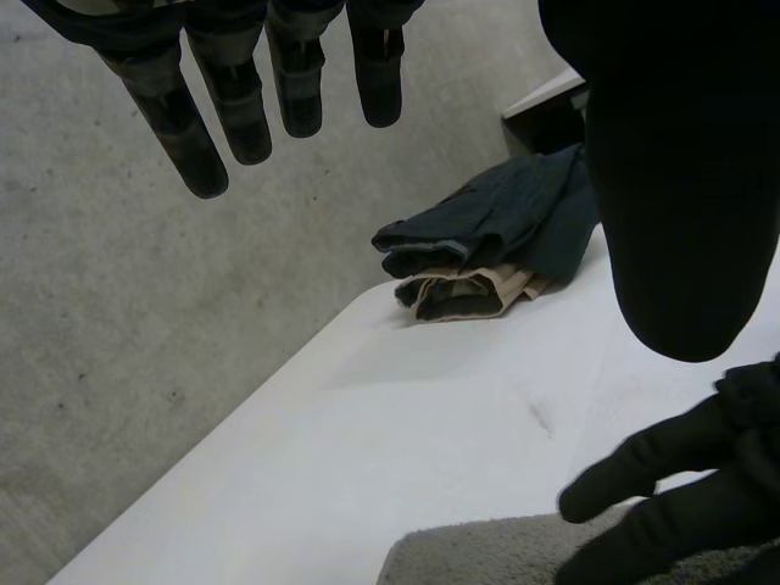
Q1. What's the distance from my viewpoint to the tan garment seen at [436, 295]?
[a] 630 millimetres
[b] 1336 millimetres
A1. a

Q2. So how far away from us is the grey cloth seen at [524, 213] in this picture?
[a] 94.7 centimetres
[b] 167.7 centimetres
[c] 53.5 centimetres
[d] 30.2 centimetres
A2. c

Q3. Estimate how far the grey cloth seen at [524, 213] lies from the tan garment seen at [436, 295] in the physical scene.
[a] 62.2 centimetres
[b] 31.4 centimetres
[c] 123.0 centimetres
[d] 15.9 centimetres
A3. d

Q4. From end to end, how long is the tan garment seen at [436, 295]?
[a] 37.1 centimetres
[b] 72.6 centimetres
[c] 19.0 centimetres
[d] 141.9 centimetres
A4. c

